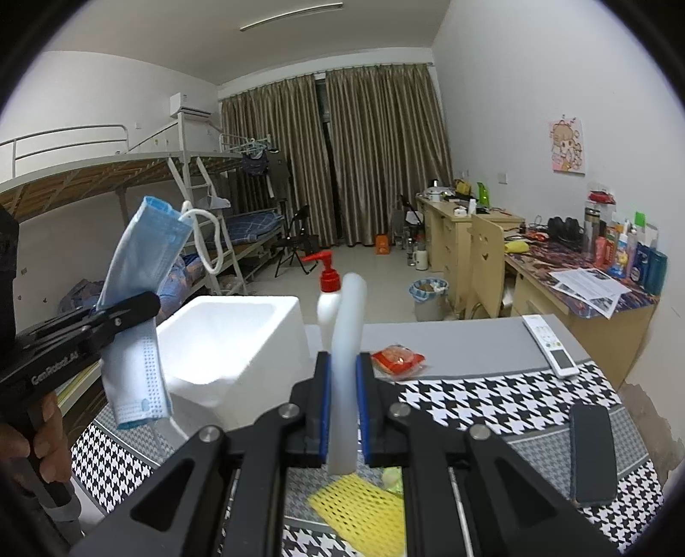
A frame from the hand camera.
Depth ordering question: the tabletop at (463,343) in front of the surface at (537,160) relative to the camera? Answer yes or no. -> Yes
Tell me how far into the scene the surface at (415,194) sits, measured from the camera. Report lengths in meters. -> Close to 3.467 m.
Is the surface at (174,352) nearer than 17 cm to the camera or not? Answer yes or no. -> No
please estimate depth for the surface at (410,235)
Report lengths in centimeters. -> I'd estimate 308.1 cm.
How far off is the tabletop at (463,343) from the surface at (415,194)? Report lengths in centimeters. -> It's about 346.6 cm.
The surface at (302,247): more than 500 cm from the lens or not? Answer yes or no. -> No
